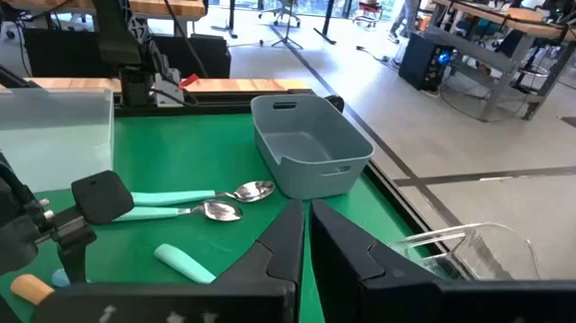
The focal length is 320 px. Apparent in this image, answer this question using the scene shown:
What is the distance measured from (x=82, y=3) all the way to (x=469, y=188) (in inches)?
89.52

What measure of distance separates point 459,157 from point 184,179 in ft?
7.617

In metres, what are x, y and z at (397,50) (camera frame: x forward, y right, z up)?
(4.145, 1.400, 1.423)

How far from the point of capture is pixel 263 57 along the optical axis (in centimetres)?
343.9

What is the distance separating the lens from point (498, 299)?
0.116 feet

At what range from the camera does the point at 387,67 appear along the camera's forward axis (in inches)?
150.40

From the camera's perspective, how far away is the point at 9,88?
19.71 inches

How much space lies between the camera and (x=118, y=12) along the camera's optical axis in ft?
1.524

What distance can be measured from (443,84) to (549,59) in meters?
0.942

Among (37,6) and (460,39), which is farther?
(460,39)

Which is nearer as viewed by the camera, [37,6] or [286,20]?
[37,6]

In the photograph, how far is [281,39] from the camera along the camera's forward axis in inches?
156.74

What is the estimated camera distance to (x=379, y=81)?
3385mm

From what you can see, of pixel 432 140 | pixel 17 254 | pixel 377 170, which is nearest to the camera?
pixel 17 254

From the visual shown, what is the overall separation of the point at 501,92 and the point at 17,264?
3.336 m

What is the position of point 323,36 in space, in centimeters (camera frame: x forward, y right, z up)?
(443.7, 48.9, 171.8)

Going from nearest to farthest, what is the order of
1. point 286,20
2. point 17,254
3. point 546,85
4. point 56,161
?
point 17,254 < point 56,161 < point 546,85 < point 286,20

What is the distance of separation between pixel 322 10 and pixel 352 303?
497.9 cm

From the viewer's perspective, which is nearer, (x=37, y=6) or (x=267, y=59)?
(x=37, y=6)

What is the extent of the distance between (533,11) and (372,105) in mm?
1621

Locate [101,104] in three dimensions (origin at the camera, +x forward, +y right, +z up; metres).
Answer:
(0.544, -0.319, 0.098)

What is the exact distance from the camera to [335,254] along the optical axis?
76mm

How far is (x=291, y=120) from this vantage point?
603 mm
